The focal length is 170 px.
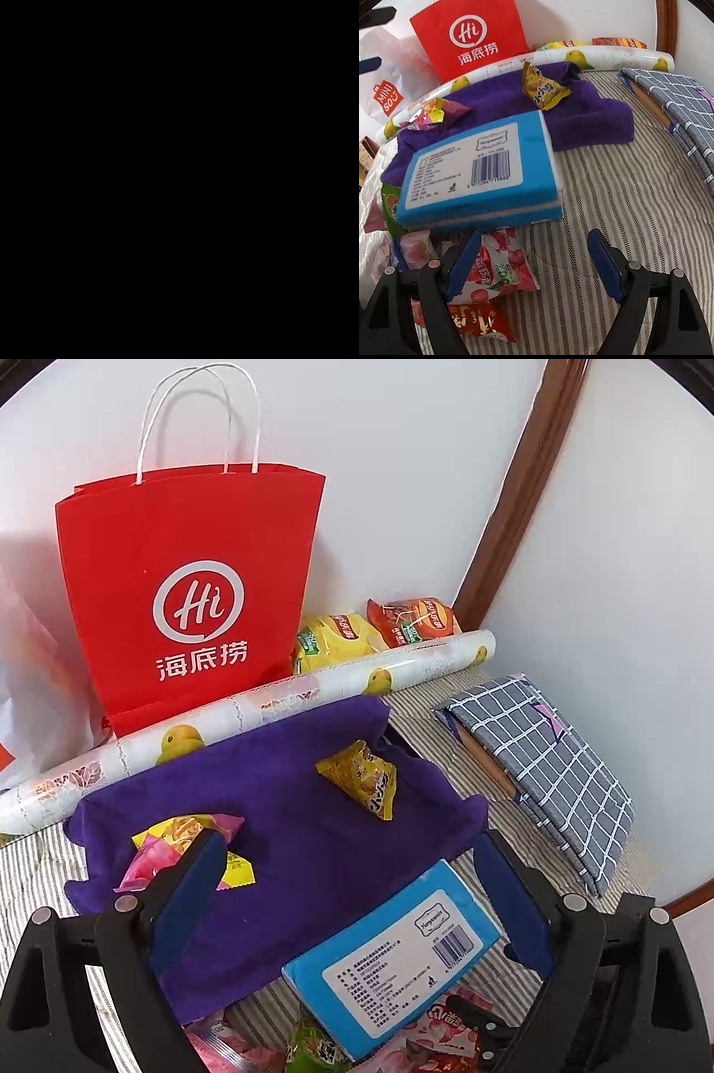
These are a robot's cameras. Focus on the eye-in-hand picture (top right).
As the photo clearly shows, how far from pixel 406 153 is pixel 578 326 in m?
0.330

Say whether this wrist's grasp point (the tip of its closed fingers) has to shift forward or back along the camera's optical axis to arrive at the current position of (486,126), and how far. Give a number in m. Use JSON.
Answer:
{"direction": "forward", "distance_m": 0.023}

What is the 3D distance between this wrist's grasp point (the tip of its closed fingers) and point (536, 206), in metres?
0.024

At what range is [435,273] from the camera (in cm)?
5.8

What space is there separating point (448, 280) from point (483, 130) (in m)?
0.125

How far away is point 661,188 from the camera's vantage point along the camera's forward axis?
0.470 ft

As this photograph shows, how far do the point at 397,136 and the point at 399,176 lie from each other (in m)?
0.146

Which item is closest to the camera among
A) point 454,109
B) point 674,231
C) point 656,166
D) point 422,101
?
point 674,231

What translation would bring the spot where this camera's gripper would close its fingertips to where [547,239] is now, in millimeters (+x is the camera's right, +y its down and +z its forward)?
(11, 10, 12)

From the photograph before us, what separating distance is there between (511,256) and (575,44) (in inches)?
18.58

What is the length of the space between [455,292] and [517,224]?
3.46 inches

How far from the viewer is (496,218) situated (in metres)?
0.130

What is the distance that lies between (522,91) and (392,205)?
0.277 m

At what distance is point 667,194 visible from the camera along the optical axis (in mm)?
139

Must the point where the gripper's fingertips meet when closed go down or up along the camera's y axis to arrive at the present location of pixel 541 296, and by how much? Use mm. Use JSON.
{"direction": "down", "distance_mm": 53}

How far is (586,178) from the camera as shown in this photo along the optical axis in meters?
0.168

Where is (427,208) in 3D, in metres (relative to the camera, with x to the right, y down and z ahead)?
(-0.088, 0.024, 0.113)

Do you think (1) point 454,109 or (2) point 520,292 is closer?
(2) point 520,292

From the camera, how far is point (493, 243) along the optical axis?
129 millimetres

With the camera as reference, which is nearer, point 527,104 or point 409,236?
point 409,236

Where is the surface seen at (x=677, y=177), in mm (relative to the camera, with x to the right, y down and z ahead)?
(163, -2, 145)

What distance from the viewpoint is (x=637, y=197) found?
0.145 metres

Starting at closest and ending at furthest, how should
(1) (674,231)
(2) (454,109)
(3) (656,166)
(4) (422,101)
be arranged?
1. (1) (674,231)
2. (3) (656,166)
3. (2) (454,109)
4. (4) (422,101)

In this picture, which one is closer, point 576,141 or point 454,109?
point 576,141

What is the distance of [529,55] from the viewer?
281 mm

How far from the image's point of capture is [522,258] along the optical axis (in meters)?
0.123

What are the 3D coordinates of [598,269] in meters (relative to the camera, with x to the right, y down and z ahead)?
(0.037, 0.054, 0.085)
